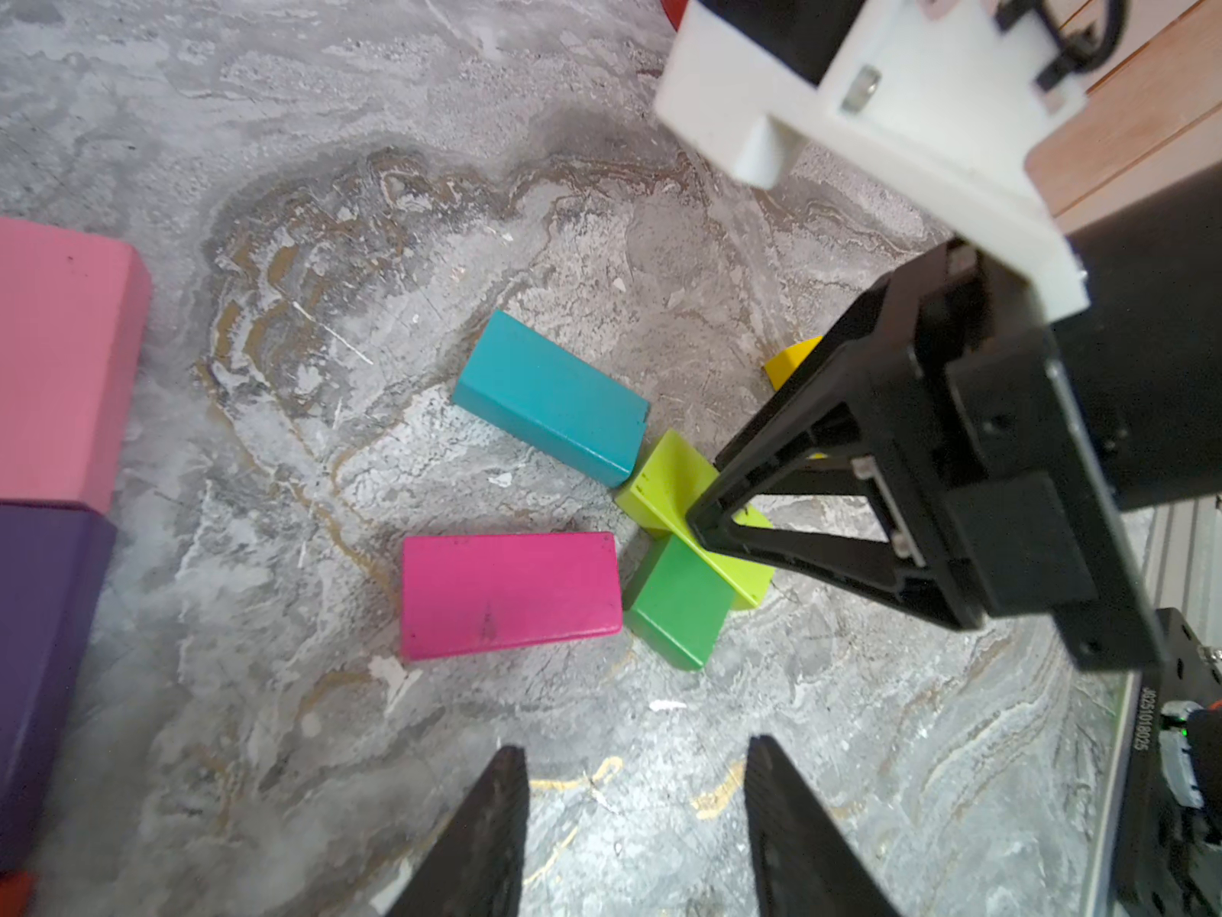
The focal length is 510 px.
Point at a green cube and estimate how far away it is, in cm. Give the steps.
Location: (678, 594)
Opposite edges: (637, 569), (717, 635)
Apparent size = √((717 - 637)² + (635 - 569)²) = 104 px
Actual size ≈ 3.2 cm
Depth = focal length · actual size / apparent size = 510 · 3.2 / 104 = 15.7 cm
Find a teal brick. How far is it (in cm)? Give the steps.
Location: (525, 383)
Opposite edges: (471, 354), (640, 445)
Apparent size = √((640 - 471)² + (445 - 354)²) = 192 px
Actual size ≈ 5.8 cm
Depth = focal length · actual size / apparent size = 510 · 5.8 / 192 = 15.4 cm
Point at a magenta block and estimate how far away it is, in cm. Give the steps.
Location: (490, 590)
Opposite edges: (402, 598), (620, 592)
Apparent size = √((620 - 402)² + (598 - 592)²) = 218 px
Actual size ≈ 5.8 cm
Depth = focal length · actual size / apparent size = 510 · 5.8 / 218 = 13.6 cm
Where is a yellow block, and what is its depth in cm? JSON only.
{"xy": [674, 475], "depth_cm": 17.1}
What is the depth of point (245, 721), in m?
0.12
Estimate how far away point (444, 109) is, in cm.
19.2
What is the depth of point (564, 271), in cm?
19.6
